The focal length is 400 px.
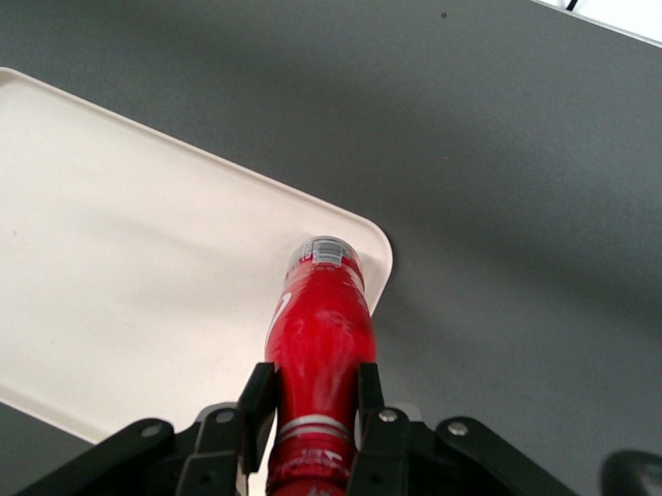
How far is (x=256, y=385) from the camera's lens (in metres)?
0.130

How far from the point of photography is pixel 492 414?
32.2cm

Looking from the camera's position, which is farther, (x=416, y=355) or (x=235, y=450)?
(x=416, y=355)

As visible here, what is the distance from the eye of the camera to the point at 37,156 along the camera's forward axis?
32.7 cm

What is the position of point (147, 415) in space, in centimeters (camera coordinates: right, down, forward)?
(-15.9, 14.2, 33.5)

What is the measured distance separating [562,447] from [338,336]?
0.290 meters

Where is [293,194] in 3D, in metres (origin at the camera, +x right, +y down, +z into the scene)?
(-0.034, -0.043, 0.319)

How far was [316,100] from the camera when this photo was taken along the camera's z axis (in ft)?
1.030

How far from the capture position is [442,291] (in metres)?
0.318

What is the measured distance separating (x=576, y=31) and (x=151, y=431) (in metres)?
0.373

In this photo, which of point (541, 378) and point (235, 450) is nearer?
point (235, 450)

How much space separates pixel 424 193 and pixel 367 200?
0.148ft

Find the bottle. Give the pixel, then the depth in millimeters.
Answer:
(322, 352), 132 millimeters

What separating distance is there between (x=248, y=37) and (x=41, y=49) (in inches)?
6.73

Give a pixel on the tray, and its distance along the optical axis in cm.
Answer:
[125,269], 32.9 cm

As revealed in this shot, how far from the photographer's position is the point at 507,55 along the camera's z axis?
0.305 m

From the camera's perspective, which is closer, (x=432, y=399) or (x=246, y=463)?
(x=246, y=463)

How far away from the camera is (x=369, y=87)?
311 millimetres

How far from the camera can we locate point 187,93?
1.045 feet
